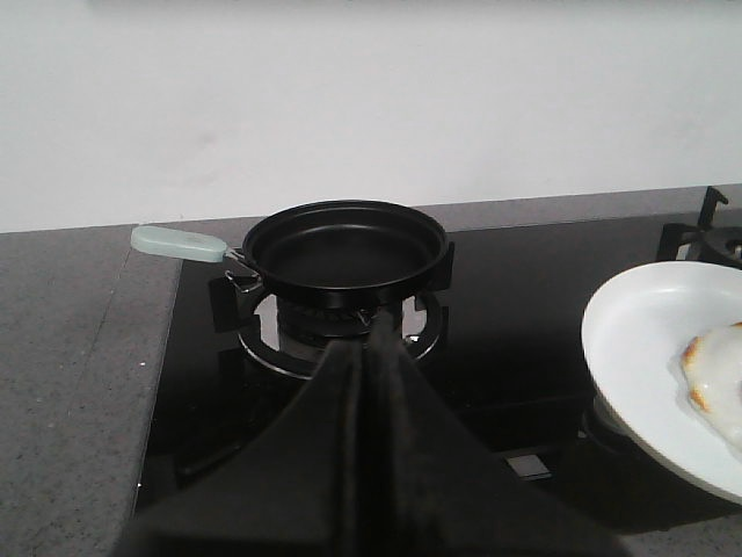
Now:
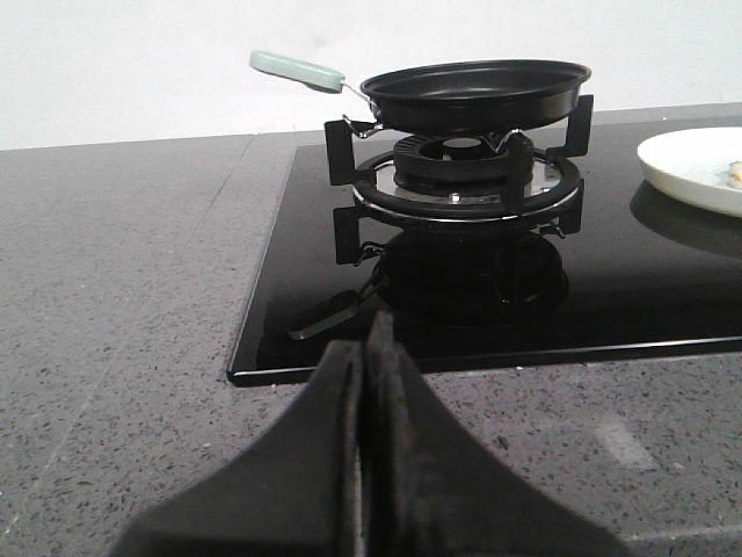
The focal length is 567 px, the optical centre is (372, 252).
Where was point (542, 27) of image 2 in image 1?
[417, 131]
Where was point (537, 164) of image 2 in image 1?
[407, 300]
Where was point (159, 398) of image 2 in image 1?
out of view
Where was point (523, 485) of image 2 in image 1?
on the gripper
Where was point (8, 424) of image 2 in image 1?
out of view
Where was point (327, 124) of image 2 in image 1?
[211, 283]
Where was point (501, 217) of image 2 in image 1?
hidden
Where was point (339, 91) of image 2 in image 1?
[221, 260]
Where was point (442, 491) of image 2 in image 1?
on the gripper
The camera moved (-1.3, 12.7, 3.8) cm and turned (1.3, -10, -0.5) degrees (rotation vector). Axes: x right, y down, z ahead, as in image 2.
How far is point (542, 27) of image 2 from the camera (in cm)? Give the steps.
Match in image 1: (417, 131)
Lens distortion: small
Without the rotation = (417, 131) rotated by (-1.3, 10, 0.5) degrees = (520, 142)
Parallax in y = 142 - 27 = 115 px
Pixels from centre = 142 - 252 = -110 px
Depth = (focal length * move down - pixels from centre * move ahead) / parallax = (567 * 12.7 - (-110) * 3.8) / 115 = (7200.9 - (-418)) / 115 = 7618.9 / 115 = 66.3 cm
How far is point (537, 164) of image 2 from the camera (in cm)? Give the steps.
Match in image 1: (407, 300)
Lens distortion: small
Without the rotation = (407, 300) rotated by (-1.3, 10, 0.5) degrees = (508, 315)
Parallax in y = 315 - 164 = 151 px
Pixels from centre = 315 - 252 = 63 px
Depth = (focal length * move down - pixels from centre * move ahead) / parallax = (567 * 12.7 - 63 * 3.8) / 151 = (7200.9 - 239.4) / 151 = 6961.5 / 151 = 46.1 cm
